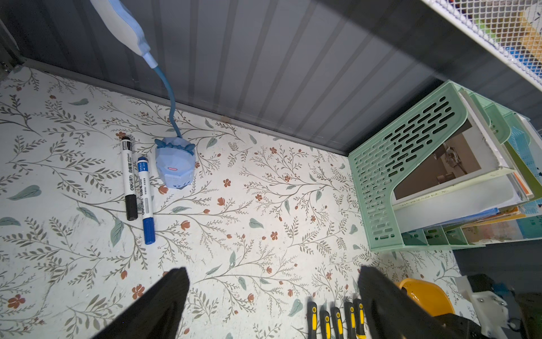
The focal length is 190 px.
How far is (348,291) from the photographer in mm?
398

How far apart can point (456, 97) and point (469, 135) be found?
0.220 ft

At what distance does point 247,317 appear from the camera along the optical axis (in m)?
0.31

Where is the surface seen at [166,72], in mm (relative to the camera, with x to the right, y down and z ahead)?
(-211, -185, 387)

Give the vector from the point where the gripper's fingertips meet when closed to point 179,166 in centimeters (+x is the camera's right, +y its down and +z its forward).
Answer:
(-14.0, -5.4, 19.6)

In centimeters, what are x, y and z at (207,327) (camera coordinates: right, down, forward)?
(-9.6, 22.5, 28.8)

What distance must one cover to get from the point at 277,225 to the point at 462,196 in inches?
13.39

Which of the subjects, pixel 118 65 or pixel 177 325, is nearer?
pixel 177 325

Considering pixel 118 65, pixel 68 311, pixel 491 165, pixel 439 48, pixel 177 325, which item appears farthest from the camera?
pixel 118 65

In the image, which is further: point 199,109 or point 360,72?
point 199,109

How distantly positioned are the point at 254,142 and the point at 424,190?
1.192ft

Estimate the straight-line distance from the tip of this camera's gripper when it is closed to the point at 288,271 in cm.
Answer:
30.5

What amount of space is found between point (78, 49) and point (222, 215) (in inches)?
15.33

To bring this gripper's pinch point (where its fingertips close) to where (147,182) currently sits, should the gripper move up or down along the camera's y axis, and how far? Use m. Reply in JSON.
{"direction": "up", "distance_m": 0.029}

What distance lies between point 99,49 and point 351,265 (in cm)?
64.3

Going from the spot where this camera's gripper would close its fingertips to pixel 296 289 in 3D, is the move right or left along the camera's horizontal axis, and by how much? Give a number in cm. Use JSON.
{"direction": "right", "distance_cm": 5.0}

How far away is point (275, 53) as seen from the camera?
34.5 cm

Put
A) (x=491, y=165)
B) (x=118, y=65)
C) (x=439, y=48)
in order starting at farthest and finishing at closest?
1. (x=118, y=65)
2. (x=439, y=48)
3. (x=491, y=165)

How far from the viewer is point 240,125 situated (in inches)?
18.37

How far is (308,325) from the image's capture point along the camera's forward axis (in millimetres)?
340

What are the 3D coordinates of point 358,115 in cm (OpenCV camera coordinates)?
(21.8, -12.5, 46.7)

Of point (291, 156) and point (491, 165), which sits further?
point (291, 156)

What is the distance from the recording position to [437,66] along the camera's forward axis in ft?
1.17

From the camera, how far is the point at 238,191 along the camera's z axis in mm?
395

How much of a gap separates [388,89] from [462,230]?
1.356 ft

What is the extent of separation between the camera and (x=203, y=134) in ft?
1.37

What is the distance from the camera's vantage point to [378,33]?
311 mm
